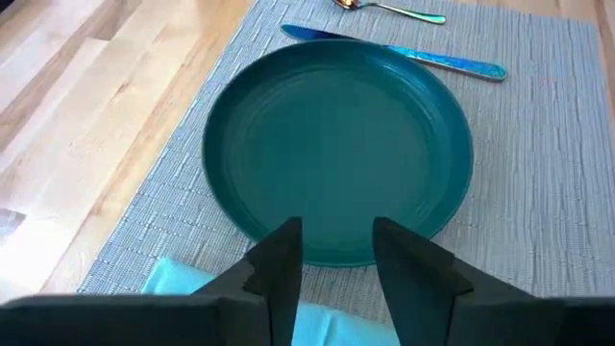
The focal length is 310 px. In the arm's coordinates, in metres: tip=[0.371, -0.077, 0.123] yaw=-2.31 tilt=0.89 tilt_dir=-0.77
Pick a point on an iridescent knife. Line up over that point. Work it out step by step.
Iridescent knife: at (487, 71)
Going straight down, the gripper lands at: (320, 296)
Gap right in the picture: about 0.172 m
Gap up in the picture: about 0.211 m
Picture right, in the arm's axes = (cos(yaw), sin(yaw)) = (cos(-2.31), sin(-2.31)) = (-0.674, -0.739)
Picture up, in the arm's axes = (-sin(yaw), cos(yaw)) = (0.739, -0.674)
Move = gap right * picture right + gap up * picture up = 0.172 * (-0.674, -0.739) + 0.211 * (0.739, -0.674) = (0.040, -0.269) m
Goal = tip + move = (0.371, -0.077) + (0.040, -0.269) = (0.411, -0.346) m
Distance to move = sqrt(0.040^2 + (-0.269)^2) = 0.272 m
Lined up to begin with (within 0.02 m)? 0.272 >= 0.02, so no
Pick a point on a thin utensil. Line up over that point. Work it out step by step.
Thin utensil: at (436, 20)
Going straight down, the gripper lands at: (320, 296)
Gap right in the picture: about 0.138 m
Gap up in the picture: about 0.295 m
Picture right, in the arm's axes = (cos(yaw), sin(yaw)) = (cos(-2.31), sin(-2.31)) = (-0.674, -0.739)
Picture up, in the arm's axes = (-sin(yaw), cos(yaw)) = (0.739, -0.674)
Move = gap right * picture right + gap up * picture up = 0.138 * (-0.674, -0.739) + 0.295 * (0.739, -0.674) = (0.125, -0.301) m
Goal = tip + move = (0.371, -0.077) + (0.125, -0.301) = (0.496, -0.378) m
Distance to move = sqrt(0.125^2 + (-0.301)^2) = 0.326 m
Lined up to begin with (within 0.02 m)? 0.326 >= 0.02, so no
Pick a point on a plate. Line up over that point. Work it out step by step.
Plate: at (338, 138)
Going straight down, the gripper lands at: (320, 296)
Gap right in the picture: about 0.017 m
Gap up in the picture: about 0.128 m
Picture right, in the arm's axes = (cos(yaw), sin(yaw)) = (cos(-2.31), sin(-2.31)) = (-0.674, -0.739)
Picture up, in the arm's axes = (-sin(yaw), cos(yaw)) = (0.739, -0.674)
Move = gap right * picture right + gap up * picture up = 0.017 * (-0.674, -0.739) + 0.128 * (0.739, -0.674) = (0.083, -0.099) m
Goal = tip + move = (0.371, -0.077) + (0.083, -0.099) = (0.454, -0.176) m
Distance to move = sqrt(0.083^2 + (-0.099)^2) = 0.129 m
Lined up to begin with (within 0.02 m)? 0.129 >= 0.02, so no
